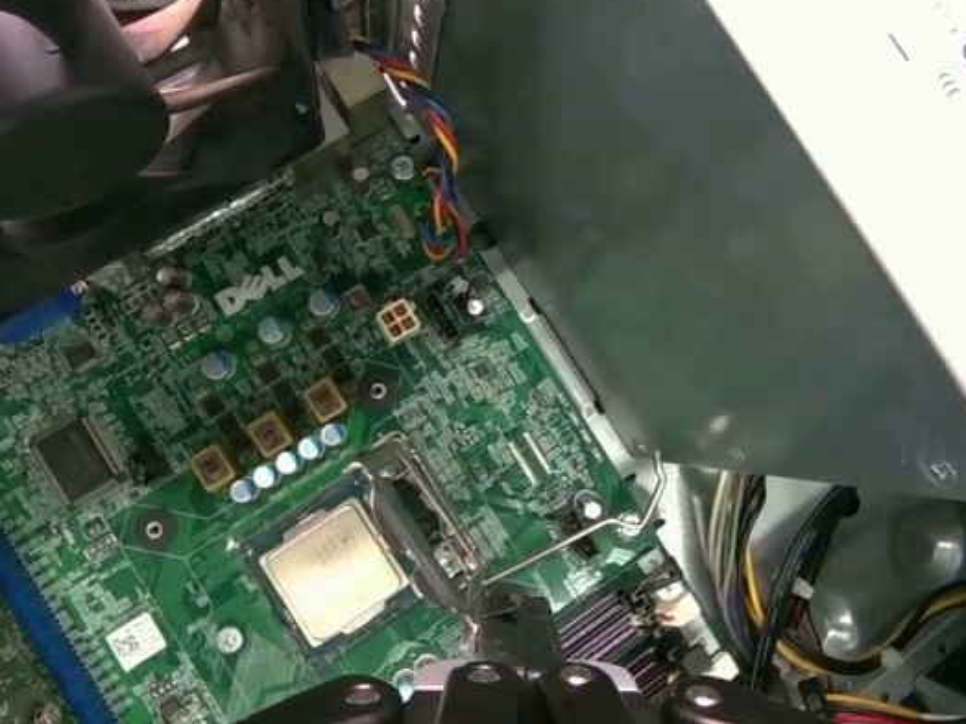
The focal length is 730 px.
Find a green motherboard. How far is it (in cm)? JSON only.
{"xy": [180, 455], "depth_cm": 21.3}
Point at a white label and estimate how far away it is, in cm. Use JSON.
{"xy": [137, 639], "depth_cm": 20.5}
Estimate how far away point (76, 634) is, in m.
0.203
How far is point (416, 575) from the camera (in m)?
0.214
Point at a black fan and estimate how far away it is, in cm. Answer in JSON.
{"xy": [52, 137], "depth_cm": 11.6}
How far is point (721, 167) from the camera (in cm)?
11.1
